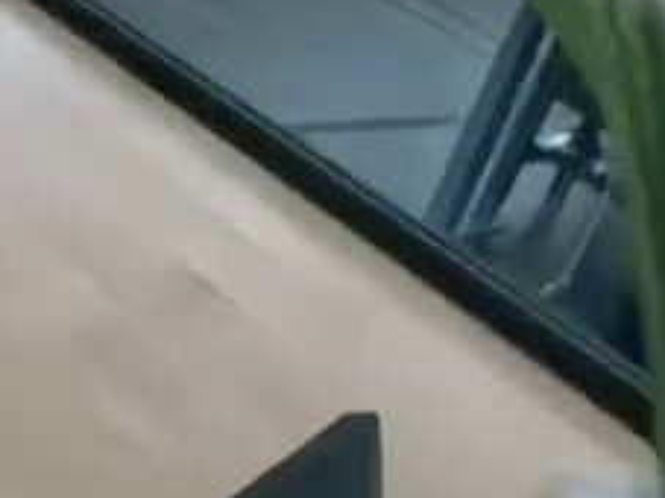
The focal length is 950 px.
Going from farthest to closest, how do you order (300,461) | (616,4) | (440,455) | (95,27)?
(95,27) > (440,455) > (616,4) > (300,461)

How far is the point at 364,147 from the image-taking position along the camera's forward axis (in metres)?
2.977

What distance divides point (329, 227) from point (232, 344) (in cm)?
13.5

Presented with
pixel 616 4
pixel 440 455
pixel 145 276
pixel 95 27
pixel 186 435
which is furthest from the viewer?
pixel 95 27

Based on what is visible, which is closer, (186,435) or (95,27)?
(186,435)

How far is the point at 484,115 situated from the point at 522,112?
0.254 meters

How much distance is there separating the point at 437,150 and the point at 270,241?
2821mm

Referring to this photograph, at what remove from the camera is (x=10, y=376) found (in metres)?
0.316

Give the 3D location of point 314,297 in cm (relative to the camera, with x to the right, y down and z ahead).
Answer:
(-0.6, 2.2, 42.8)

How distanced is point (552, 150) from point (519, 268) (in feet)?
1.595

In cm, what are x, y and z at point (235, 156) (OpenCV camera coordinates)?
(-5.1, -5.0, 52.9)

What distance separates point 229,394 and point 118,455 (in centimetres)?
5.5

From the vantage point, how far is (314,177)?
513 mm

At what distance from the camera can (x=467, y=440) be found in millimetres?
372

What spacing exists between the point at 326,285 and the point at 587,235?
2.546 meters

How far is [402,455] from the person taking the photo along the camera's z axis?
0.349 m

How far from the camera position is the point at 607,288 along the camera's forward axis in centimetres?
268.2

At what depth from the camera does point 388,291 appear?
457mm

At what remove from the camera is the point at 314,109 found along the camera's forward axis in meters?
3.167

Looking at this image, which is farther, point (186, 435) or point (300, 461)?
point (186, 435)

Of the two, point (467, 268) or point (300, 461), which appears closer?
point (300, 461)

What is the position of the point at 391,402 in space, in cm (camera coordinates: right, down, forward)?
(2.4, 6.2, 37.6)

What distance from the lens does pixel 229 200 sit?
1.577 ft
